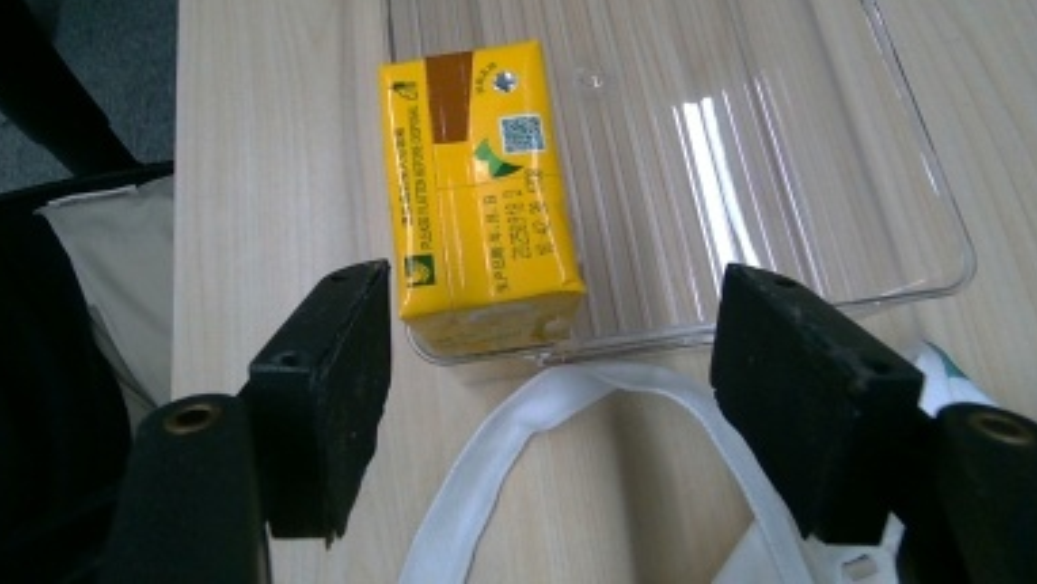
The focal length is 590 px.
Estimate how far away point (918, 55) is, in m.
0.268
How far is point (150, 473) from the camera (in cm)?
5.7
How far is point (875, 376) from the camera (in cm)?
6.6
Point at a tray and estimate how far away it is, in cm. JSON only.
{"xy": [761, 137], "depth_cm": 25.8}
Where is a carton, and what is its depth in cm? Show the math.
Pixel: (487, 188)
Endpoints: (393, 215), (562, 189)
Size in the image = √((562 − 393)² + (215 − 189)²) = 171 px
Physical size ≈ 3.8 cm
Depth = focal length × physical size ÷ size in the image = 590 × 3.8 ÷ 171 = 13.1 cm
